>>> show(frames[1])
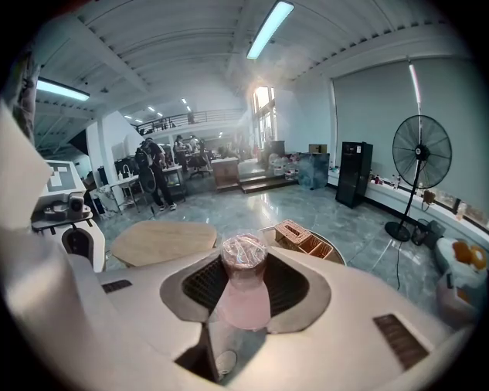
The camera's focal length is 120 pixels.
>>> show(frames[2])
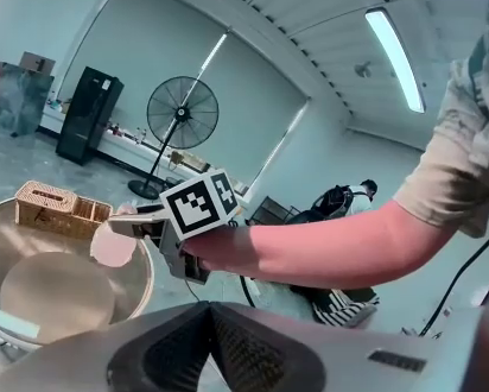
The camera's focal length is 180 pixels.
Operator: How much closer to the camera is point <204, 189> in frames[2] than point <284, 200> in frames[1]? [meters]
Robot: 2.07
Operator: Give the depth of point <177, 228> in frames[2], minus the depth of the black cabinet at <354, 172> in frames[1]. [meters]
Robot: -1.28
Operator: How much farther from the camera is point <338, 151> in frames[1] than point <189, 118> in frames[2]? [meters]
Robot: 0.36
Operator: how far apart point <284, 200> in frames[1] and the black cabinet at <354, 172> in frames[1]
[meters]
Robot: 1.37
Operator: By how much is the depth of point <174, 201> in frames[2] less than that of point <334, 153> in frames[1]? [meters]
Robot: 2.20
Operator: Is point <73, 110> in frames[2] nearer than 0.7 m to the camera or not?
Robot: no
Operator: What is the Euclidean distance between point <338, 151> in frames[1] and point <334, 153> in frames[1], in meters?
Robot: 0.13
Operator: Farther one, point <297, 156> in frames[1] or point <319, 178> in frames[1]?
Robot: point <297, 156> in frames[1]
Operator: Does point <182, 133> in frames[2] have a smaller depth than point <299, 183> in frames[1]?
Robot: yes
